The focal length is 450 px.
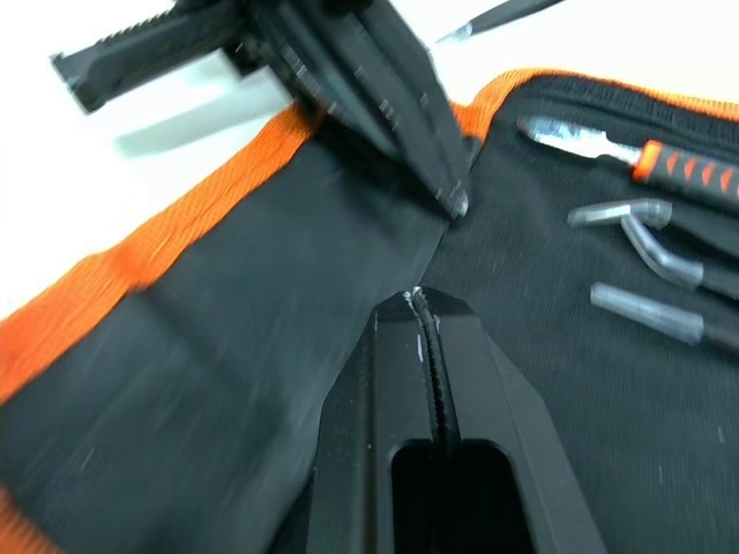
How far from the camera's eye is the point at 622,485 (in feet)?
0.28

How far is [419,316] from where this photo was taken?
80 millimetres

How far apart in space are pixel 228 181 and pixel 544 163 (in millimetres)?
90

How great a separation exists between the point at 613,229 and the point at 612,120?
4.0 centimetres

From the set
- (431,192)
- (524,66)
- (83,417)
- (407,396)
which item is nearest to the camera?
(407,396)

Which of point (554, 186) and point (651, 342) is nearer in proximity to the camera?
point (651, 342)

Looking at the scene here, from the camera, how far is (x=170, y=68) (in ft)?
0.41

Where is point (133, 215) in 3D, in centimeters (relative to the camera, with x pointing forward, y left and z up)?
(11.0, 5.7, 1.4)

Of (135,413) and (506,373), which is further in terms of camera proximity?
(135,413)

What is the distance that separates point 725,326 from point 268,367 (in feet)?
0.34

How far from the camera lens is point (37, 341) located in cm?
9.3

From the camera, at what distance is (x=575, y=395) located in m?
0.10

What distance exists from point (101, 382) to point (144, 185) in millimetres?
52

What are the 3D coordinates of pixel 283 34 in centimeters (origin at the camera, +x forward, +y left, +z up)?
(11.6, 2.1, 6.1)

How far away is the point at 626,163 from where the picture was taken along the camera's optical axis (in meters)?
0.13

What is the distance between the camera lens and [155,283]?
11.1 cm

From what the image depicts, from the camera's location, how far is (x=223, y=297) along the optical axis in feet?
0.33

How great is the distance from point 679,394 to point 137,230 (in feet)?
0.42

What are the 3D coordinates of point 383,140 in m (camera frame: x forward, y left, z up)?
(0.111, -0.004, 0.032)

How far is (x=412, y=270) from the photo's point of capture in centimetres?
11.6

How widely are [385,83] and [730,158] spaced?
0.324ft

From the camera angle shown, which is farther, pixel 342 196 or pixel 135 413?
pixel 342 196

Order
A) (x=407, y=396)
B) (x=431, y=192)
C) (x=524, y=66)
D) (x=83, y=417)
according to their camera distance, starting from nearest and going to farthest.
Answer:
(x=407, y=396), (x=83, y=417), (x=431, y=192), (x=524, y=66)
